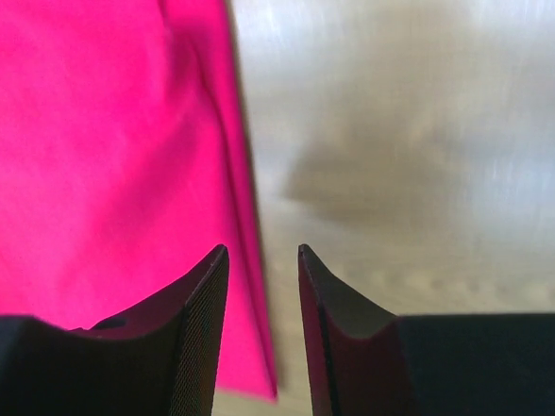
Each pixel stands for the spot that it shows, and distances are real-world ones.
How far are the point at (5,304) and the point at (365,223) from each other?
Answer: Estimated: 28 centimetres.
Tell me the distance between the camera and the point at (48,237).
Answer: The camera is 23 centimetres from the point at (48,237).
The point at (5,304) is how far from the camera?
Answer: Roughly 28 centimetres from the viewpoint.
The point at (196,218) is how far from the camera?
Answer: Approximately 19 centimetres.
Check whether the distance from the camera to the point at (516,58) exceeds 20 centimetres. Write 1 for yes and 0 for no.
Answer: 0
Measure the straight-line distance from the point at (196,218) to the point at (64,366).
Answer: Straight line: 15 centimetres.
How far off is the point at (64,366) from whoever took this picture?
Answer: About 4 centimetres.
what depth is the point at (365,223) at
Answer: Roughly 17 centimetres.
